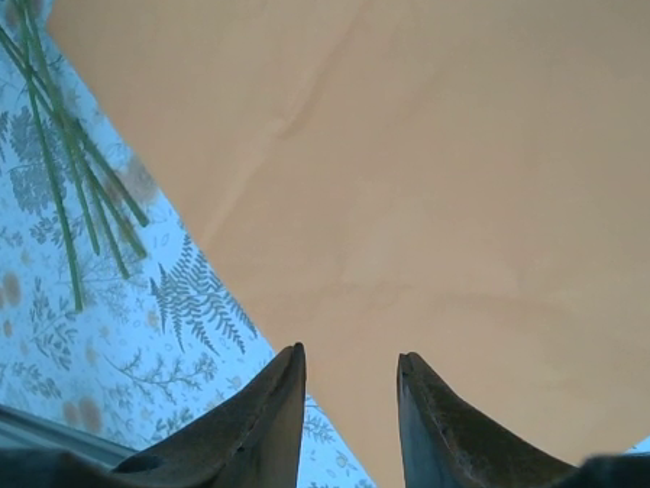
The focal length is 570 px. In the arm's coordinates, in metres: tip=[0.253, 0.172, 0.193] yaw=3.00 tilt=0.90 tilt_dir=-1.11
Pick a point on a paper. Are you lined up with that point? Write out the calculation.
Paper: at (518, 164)
Where the gripper would land, going straight down: (558, 280)
Offset right in the picture ≈ -0.024 m
Offset up in the picture ≈ 0.059 m
Picture right, in the arm's axes = (cos(yaw), sin(yaw)) = (cos(3.00), sin(3.00)) = (-0.990, 0.141)
Picture up, in the arm's axes = (-sin(yaw), cos(yaw)) = (-0.141, -0.990)
Move = offset right · picture right + offset up · picture up = -0.024 · (-0.990, 0.141) + 0.059 · (-0.141, -0.990) = (0.015, -0.062) m
Goal = tip + move = (0.253, 0.172) + (0.015, -0.062) = (0.268, 0.110) m
Length of the move = √(0.015² + (-0.062)²) = 0.064 m
Lined up (within 0.02 m)? 0.064 ≥ 0.02, so no
